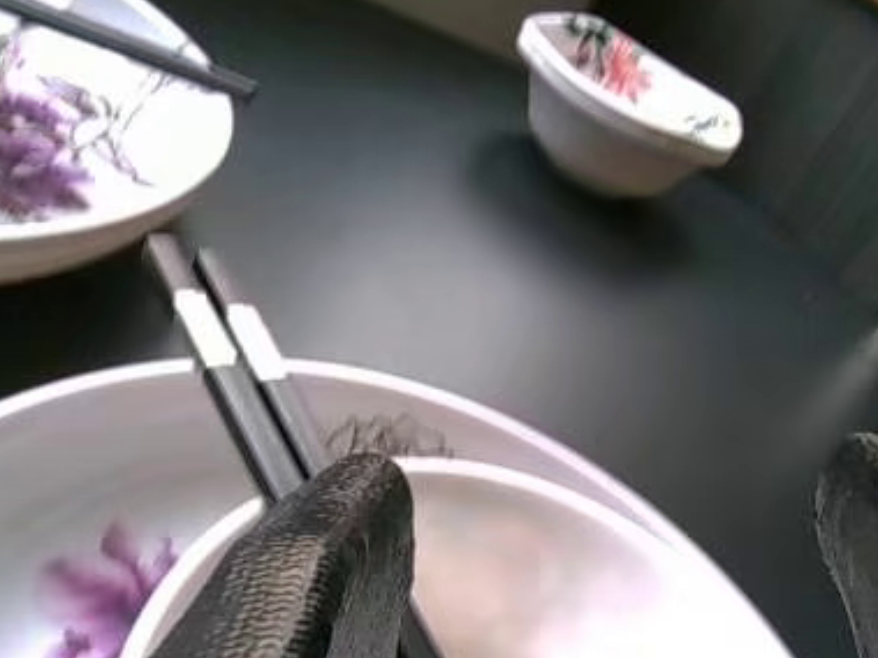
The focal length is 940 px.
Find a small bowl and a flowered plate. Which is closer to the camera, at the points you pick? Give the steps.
Small bowl: at (624, 123), depth ≈ 44.3 cm
Flowered plate: at (93, 147), depth ≈ 29.6 cm
Depths: 29.6 < 44.3
Closer: flowered plate
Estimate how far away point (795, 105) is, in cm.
61.1
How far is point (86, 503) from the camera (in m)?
0.197
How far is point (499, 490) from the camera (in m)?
0.198
